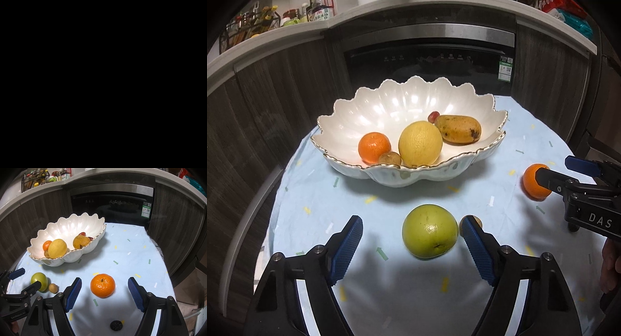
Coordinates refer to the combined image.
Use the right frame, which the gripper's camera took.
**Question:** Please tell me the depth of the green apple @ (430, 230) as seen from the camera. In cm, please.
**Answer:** The distance between the lens and the green apple @ (430, 230) is 11.4 centimetres.

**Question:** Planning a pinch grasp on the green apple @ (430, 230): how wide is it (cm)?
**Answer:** Edge to edge, the green apple @ (430, 230) spans 4.6 centimetres.

